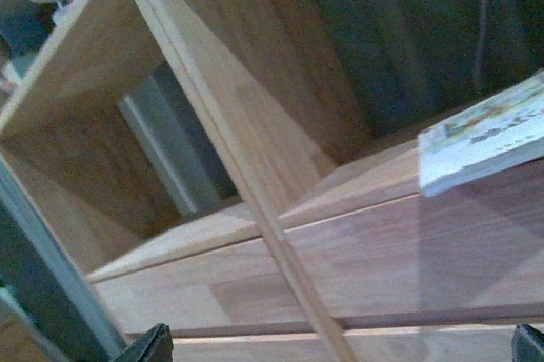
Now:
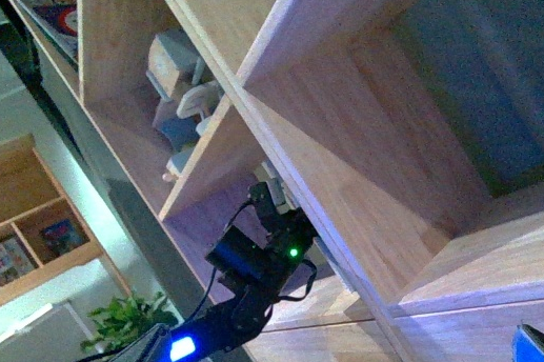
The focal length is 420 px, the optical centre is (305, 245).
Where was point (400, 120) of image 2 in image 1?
[296, 41]
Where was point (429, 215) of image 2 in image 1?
[320, 139]
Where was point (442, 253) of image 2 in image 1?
[331, 176]
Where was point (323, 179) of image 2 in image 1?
[219, 74]
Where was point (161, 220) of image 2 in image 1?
out of view
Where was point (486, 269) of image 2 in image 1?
[381, 174]
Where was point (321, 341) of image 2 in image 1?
[196, 273]
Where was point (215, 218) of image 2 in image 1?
[66, 149]
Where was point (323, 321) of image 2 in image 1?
[201, 247]
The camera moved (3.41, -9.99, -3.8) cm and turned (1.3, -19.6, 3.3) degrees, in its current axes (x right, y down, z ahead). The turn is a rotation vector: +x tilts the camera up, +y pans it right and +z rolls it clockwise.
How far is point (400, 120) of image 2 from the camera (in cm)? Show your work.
In image 1: (296, 41)
Lens distortion: small
With the camera's turn undone = (296, 41) rotated by (-1.3, 19.6, -3.3) degrees = (431, 40)
Parallax in y = 40 − 120 = -80 px
Pixels from centre = 40 − 245 = -205 px
Depth = (focal length × move down − pixels from centre × move ahead) / parallax = (420 × (-9.99) − (-205) × (-3.8)) / (-80) = (-4195.8 − 779) / (-80) = -4974.8 / (-80) = 62.2 cm
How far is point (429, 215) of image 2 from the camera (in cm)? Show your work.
In image 1: (320, 139)
Lens distortion: small
With the camera's turn undone = (320, 139) rotated by (-1.3, 19.6, -3.3) degrees = (464, 137)
Parallax in y = 137 − 215 = -78 px
Pixels from centre = 137 − 245 = -108 px
Depth = (focal length × move down − pixels from centre × move ahead) / parallax = (420 × (-9.99) − (-108) × (-3.8)) / (-78) = (-4195.8 − 410.4) / (-78) = -4606.2 / (-78) = 59.1 cm
